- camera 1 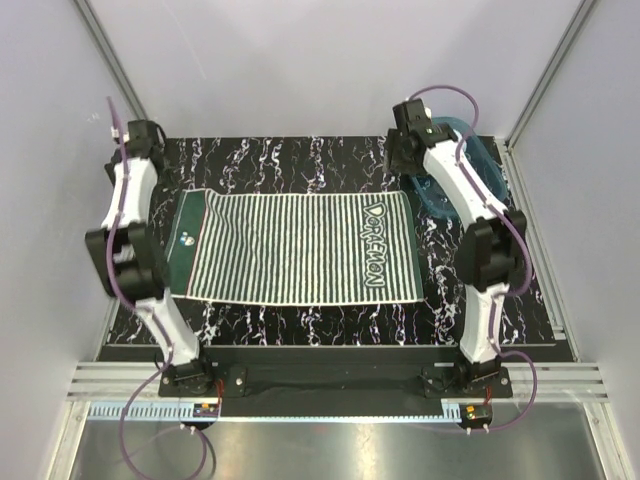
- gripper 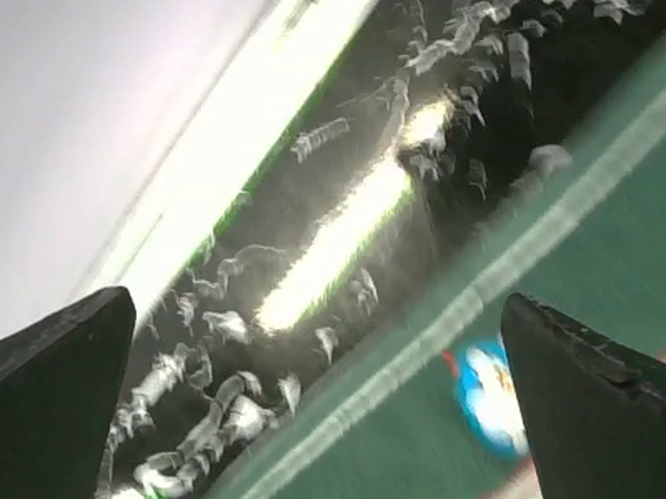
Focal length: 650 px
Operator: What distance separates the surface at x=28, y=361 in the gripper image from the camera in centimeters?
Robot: About 9.8 cm.
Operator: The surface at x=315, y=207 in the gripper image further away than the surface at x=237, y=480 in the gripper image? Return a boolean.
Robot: False
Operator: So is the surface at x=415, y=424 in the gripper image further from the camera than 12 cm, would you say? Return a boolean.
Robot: True
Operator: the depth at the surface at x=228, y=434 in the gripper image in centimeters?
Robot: About 33.2 cm.
